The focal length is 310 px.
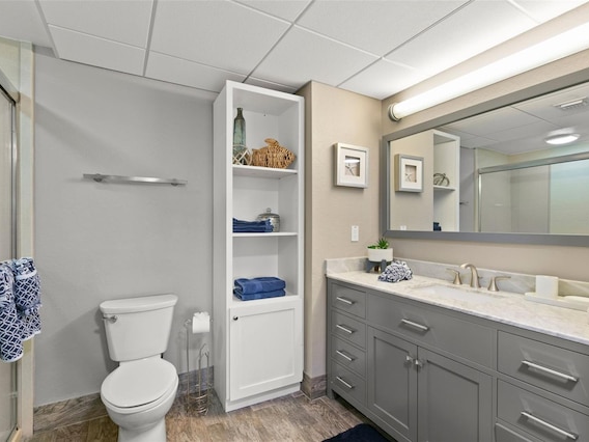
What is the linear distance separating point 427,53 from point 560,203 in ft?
3.66

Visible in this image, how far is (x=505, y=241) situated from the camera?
180 cm

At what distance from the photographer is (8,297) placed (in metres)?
1.38

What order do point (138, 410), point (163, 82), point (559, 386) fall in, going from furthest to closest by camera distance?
1. point (163, 82)
2. point (138, 410)
3. point (559, 386)

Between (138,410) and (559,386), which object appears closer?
(559,386)

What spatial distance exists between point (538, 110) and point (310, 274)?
1.66 meters

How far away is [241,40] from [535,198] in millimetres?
1837

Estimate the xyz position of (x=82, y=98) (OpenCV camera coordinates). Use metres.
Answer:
(-1.39, -0.80, 2.05)

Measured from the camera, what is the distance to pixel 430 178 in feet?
7.33

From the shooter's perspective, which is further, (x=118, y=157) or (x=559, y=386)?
(x=118, y=157)

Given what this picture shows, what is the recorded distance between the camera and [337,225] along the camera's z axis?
239 centimetres

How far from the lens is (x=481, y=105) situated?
1880 mm

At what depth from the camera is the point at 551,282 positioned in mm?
1528

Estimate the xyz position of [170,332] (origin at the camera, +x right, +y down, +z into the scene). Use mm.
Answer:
(-888, 800, 2247)

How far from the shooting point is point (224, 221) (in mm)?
2156

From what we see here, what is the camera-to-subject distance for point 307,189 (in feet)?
7.62

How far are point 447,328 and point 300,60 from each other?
1752mm

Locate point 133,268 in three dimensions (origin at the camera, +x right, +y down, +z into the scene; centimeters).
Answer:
(-112, 33, 218)

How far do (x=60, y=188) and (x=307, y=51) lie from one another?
177 cm

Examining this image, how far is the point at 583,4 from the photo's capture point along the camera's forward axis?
1.48m

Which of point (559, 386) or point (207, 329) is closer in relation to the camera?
point (559, 386)

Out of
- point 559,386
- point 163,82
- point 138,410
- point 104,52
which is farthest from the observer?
point 163,82

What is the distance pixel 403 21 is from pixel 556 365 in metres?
1.66
